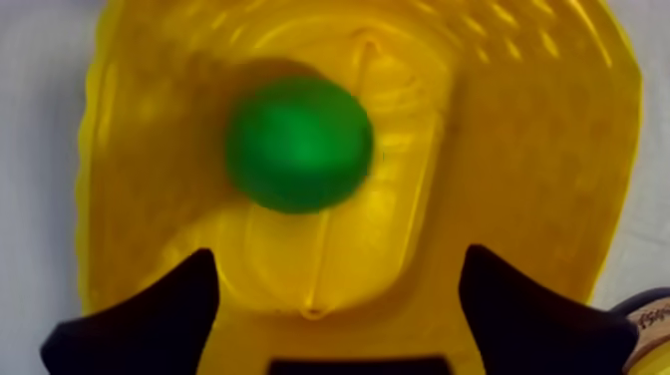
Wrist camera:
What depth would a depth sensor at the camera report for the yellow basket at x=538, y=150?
0.158 m

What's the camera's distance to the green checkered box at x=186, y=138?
This image doesn't seem to have a green checkered box in it.

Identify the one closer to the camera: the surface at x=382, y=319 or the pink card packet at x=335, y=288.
I can't spot any pink card packet.

